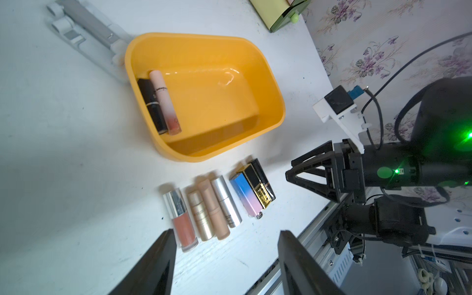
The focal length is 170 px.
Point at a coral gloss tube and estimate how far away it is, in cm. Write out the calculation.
Pixel: (182, 225)
Endpoints: (170, 191), (190, 249)
Span in the image = √((190 - 170)² + (249 - 191)²) = 61 px
Physical span ≈ 7.4 cm
Distance from the camera = focal length · physical span / span in the image = 170 · 7.4 / 61 = 20.6 cm
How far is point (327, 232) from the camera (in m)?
0.38
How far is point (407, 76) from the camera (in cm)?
51.2
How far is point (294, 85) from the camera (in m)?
0.48
